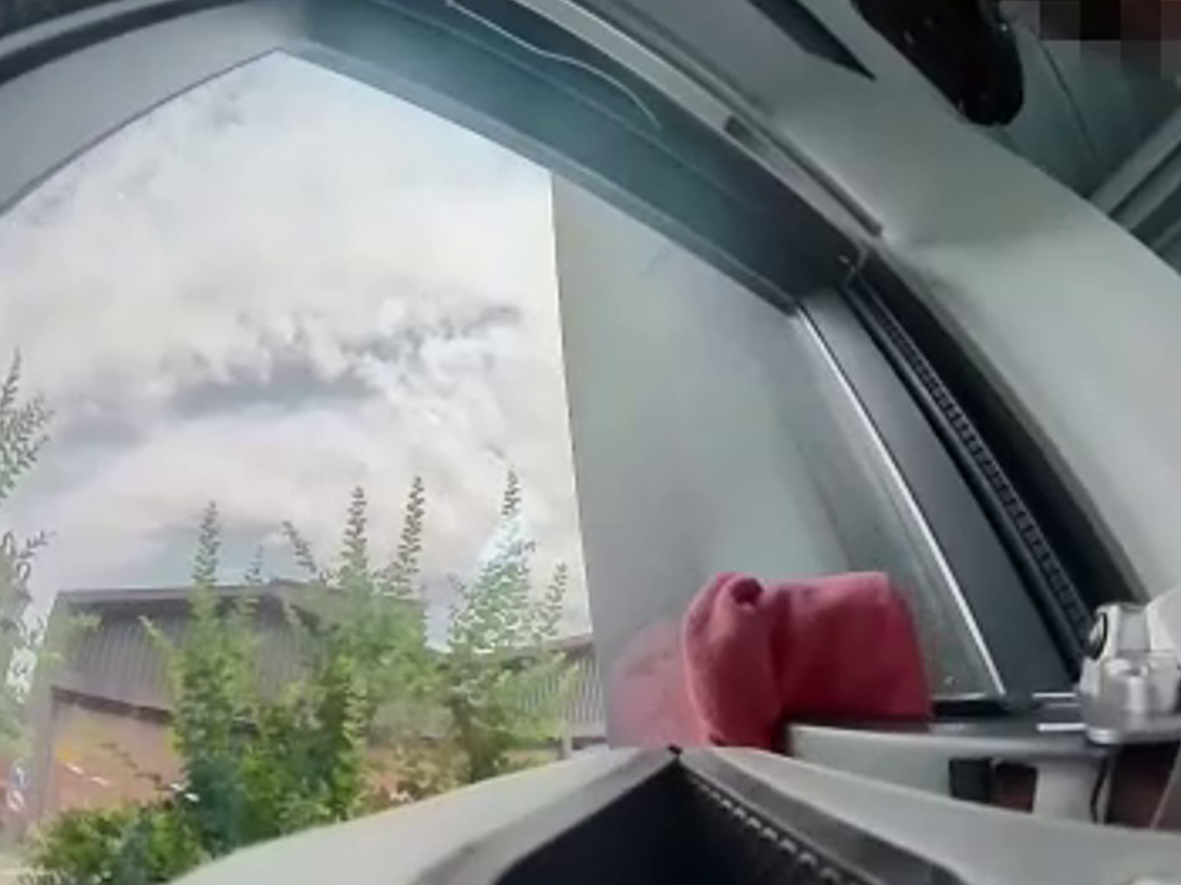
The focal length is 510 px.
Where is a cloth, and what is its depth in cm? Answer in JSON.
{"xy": [792, 651], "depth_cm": 17.4}
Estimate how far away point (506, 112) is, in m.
0.410
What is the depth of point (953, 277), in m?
0.552
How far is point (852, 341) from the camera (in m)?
0.571
